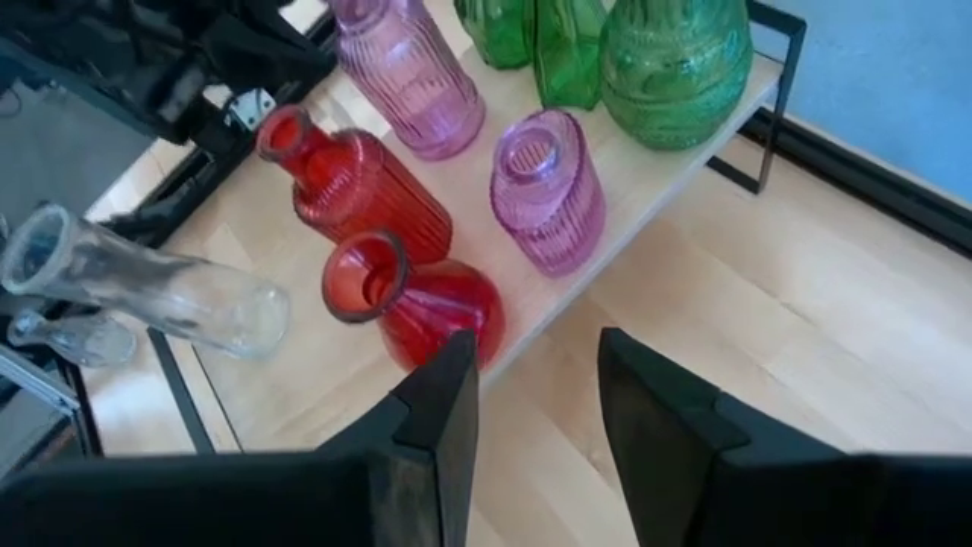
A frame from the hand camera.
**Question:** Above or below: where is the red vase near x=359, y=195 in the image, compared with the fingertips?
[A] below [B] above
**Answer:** [B]

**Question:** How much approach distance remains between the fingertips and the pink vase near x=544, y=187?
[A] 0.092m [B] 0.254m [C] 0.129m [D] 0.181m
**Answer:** [C]

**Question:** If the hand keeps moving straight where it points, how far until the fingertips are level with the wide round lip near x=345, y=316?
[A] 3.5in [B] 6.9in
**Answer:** [A]

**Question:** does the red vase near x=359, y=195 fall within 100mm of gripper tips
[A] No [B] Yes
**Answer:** [A]

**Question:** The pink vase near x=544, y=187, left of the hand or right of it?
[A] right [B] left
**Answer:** [A]

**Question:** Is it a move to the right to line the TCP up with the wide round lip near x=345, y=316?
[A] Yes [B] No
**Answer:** [B]

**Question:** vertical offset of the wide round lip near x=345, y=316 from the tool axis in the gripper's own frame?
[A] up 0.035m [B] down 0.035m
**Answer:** [B]

